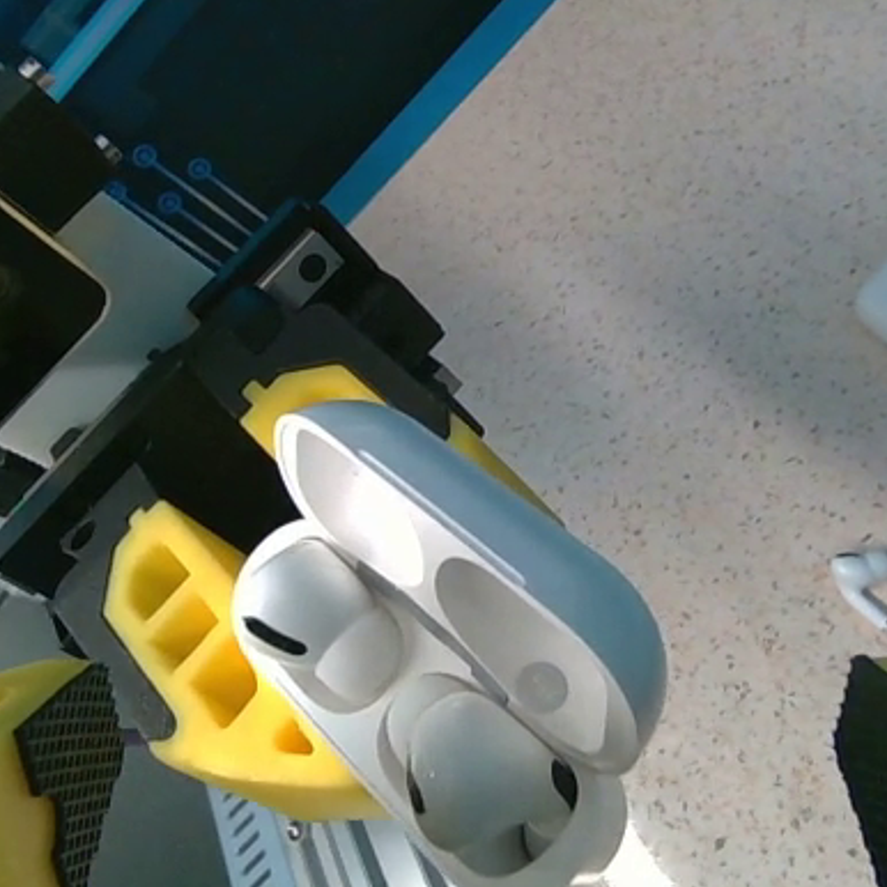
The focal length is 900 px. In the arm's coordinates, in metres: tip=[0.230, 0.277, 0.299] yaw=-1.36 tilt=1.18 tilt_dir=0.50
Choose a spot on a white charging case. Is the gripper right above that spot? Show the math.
White charging case: at (508, 607)
Going straight down, the gripper lands at: (525, 723)
Gap right in the picture ~ 0.004 m
Gap up in the picture ~ 0.009 m
Picture right, in the arm's axes = (cos(yaw), sin(yaw)) = (cos(-1.36), sin(-1.36)) = (0.209, -0.978)
Picture up, in the arm's axes = (-sin(yaw), cos(yaw)) = (0.978, 0.209)
Move = gap right * picture right + gap up * picture up = 0.004 * (0.209, -0.978) + 0.009 * (0.978, 0.209) = (0.010, -0.002) m
Goal = tip + move = (0.230, 0.277) + (0.010, -0.002) = (0.240, 0.275) m
Length of the move = sqrt(0.010**2 + (-0.002)**2) = 0.010 m
Lined up (within 0.02 m)? 0.010 < 0.02, so yes
